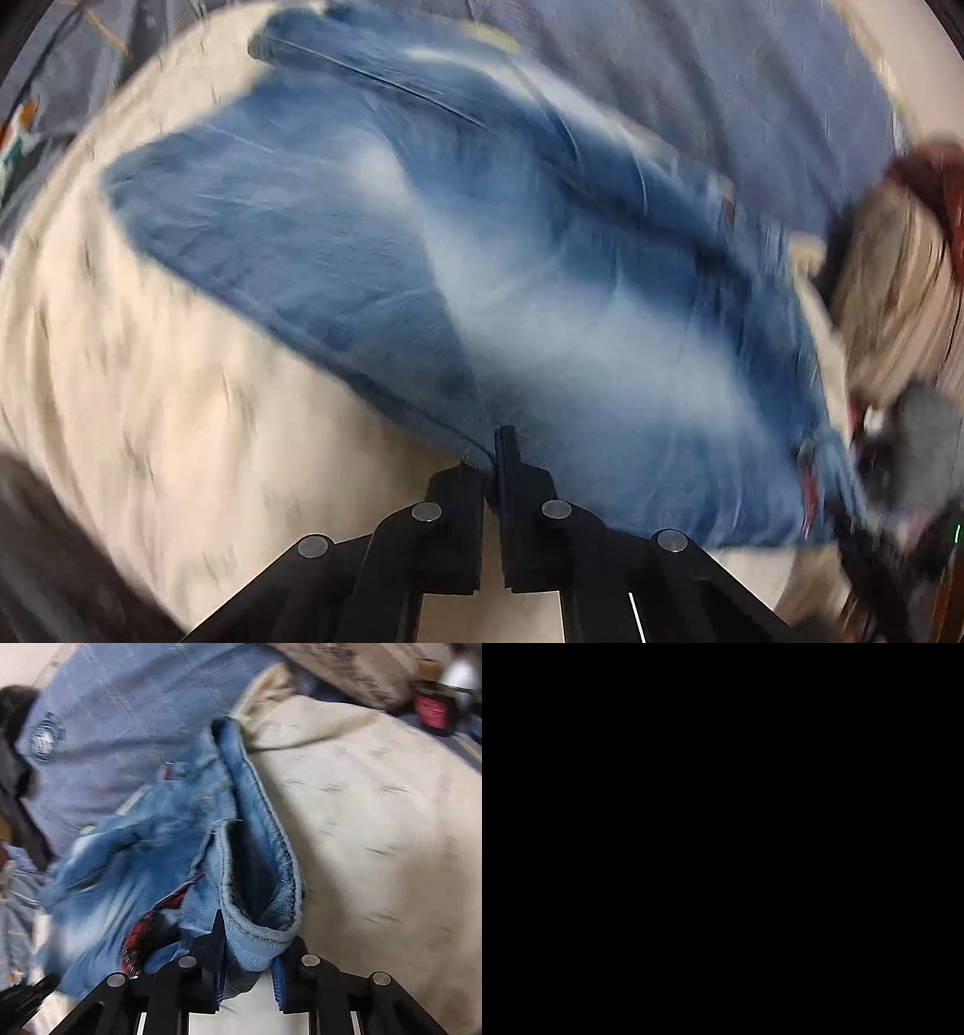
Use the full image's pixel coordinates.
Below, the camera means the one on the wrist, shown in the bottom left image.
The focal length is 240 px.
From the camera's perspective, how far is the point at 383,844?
0.467 feet

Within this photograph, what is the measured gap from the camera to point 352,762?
0.657 ft

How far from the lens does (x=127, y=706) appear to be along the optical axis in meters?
0.381

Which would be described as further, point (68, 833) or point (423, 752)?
point (68, 833)

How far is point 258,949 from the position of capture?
0.080 m

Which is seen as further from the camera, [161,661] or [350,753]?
[161,661]

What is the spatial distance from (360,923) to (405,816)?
0.287 ft

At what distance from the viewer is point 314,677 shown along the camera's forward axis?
1.094ft

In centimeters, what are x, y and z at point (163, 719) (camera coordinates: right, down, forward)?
(-14.7, -22.8, 39.4)

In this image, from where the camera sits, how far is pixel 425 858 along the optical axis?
12.3cm

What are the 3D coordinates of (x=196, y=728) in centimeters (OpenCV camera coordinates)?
(-8.2, -20.3, 39.9)

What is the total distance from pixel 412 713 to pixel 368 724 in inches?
3.80

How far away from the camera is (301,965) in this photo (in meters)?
0.072

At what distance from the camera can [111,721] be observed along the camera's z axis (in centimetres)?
39.5

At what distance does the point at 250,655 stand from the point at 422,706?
11.43 inches

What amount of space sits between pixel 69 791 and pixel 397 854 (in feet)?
2.111

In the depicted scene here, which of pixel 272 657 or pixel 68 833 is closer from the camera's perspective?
pixel 272 657
